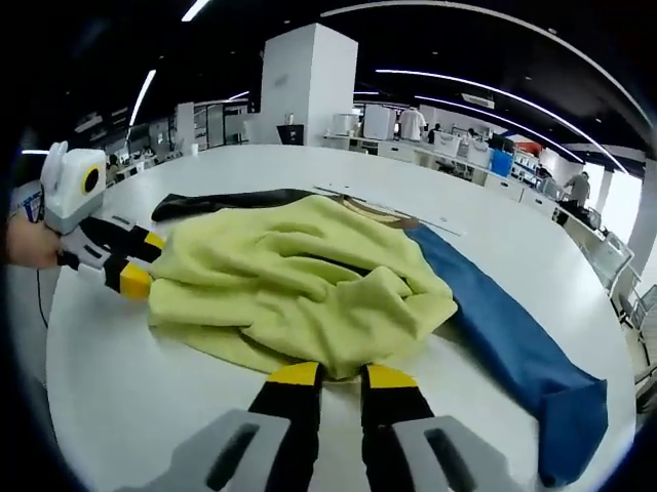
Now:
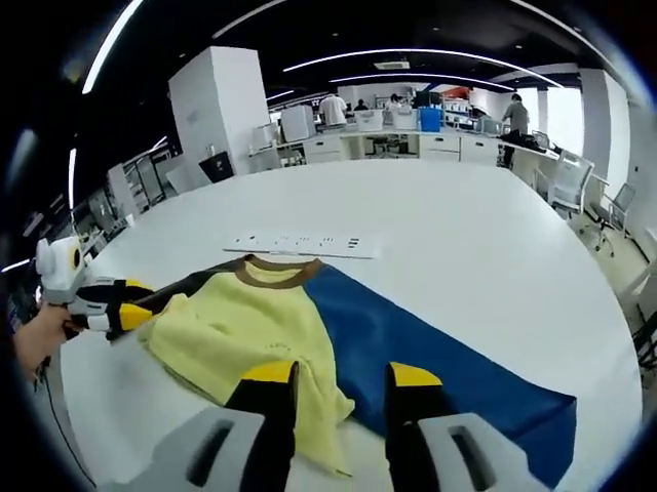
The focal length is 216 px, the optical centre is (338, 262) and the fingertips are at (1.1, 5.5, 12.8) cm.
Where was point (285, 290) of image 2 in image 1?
[388, 227]
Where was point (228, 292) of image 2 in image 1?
[330, 211]
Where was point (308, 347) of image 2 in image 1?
[413, 268]
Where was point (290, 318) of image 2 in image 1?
[394, 245]
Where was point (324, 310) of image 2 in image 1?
[426, 250]
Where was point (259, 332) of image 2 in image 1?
[362, 247]
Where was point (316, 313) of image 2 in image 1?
[419, 249]
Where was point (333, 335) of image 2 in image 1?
[434, 268]
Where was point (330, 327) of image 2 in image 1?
[431, 262]
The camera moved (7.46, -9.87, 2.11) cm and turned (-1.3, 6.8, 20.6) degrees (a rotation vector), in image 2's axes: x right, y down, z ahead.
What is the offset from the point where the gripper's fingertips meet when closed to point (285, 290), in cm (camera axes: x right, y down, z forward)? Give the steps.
Same point in image 1: (388, 227)
Lens distortion: small
Corrected for the turn = (388, 227) rotated by (1.3, -6.8, -20.6) degrees = (346, 212)
Parallax in y = 212 - 290 = -78 px
Pixels from centre = 212 - 262 = -50 px
Depth = (focal length * move down - pixels from centre * move ahead) / parallax = (216 * (-9.87) - (-50) * 2.11) / (-78) = (-2131.92 - (-105.5)) / (-78) = -2026.42 / (-78) = 26.0 cm
Right of the camera = (x - centre x) * depth / focal length = (285 - 338) * 26.0 / 216 = -6.4 cm
Down from the camera = (y - centre y) * depth / focal length = (290 - 262) * 26.0 / 216 = 3.4 cm
Offset = (right, down, depth) - fingertips = (-6.4, 3.4, 26.0) - (1.1, 5.5, 12.8) = (-7.5, -2.1, 13.2) cm
Would closing now pinch that exact spot? no
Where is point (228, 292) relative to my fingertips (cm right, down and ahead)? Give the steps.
Same point in image 1: (330, 211)
Lens distortion: small
Corrected for the turn = (330, 211) rotated by (1.3, -6.8, -20.6) degrees = (286, 216)
Parallax in y = 216 - 292 = -76 px
Pixels from centre = 216 - 262 = -46 px
Depth = (focal length * move down - pixels from centre * move ahead) / parallax = (216 * (-9.87) - (-46) * 2.11) / (-76) = (-2131.92 - (-97.06)) / (-76) = -2034.86 / (-76) = 26.8 cm
Right of the camera ~ -15.1 cm
Down from the camera ~ 4.1 cm
Offset = (right, down, depth) - fingertips = (-15.1, 4.1, 26.8) - (1.1, 5.5, 12.8) = (-16.2, -1.4, 14.0) cm
Would closing now pinch that exact spot? no
